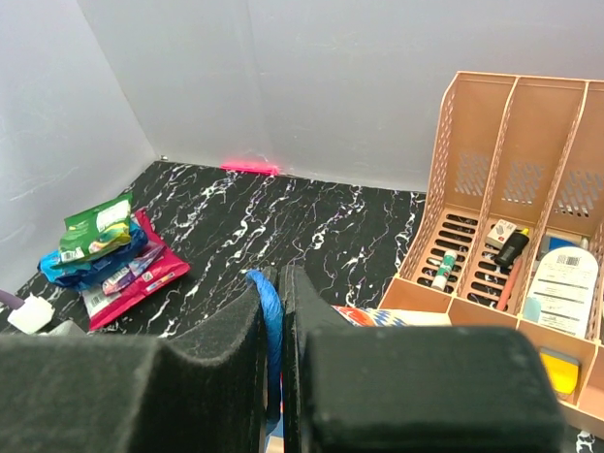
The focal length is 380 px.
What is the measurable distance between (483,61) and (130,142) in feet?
2.78

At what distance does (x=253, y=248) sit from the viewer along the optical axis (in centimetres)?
75.0

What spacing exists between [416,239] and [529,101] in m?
0.25

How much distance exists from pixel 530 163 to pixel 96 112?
92.2 cm

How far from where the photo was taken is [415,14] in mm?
603

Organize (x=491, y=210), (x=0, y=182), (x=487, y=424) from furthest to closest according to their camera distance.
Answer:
(x=0, y=182) → (x=491, y=210) → (x=487, y=424)

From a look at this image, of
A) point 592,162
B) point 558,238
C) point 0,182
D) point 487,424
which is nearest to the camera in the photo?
point 487,424

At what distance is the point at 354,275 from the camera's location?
66.3cm

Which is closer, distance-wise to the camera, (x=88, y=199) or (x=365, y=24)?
(x=365, y=24)

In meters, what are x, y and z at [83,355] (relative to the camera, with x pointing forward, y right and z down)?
(0.033, -0.019, 0.011)

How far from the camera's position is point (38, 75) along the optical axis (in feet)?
2.55

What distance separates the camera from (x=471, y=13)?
57.2cm

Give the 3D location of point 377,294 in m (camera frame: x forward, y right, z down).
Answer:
(0.627, 0.124, 0.112)

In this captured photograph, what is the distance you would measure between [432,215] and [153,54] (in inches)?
27.46

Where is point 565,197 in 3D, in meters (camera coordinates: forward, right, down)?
(0.590, 0.411, -0.045)

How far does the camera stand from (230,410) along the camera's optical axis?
0.06m

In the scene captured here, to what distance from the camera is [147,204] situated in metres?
0.92

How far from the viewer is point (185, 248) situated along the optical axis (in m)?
0.78

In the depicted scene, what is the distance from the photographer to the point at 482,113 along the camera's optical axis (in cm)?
56.8

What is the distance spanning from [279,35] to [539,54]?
43.6 cm

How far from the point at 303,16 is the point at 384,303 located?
1.680ft

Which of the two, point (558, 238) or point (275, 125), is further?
point (275, 125)

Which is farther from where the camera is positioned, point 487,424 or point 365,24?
point 365,24
